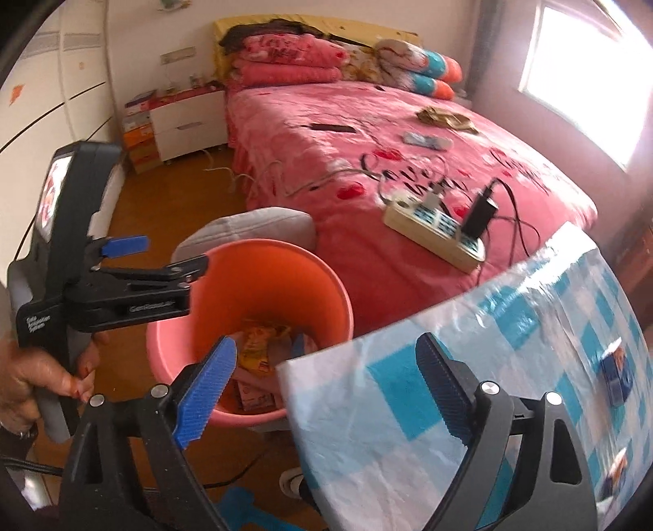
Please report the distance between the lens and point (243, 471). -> around 487 millimeters
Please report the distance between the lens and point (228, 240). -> around 366 millimeters
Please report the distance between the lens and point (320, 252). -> around 445 millimeters
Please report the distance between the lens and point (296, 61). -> around 1061 millimeters
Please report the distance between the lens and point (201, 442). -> around 520 millimeters
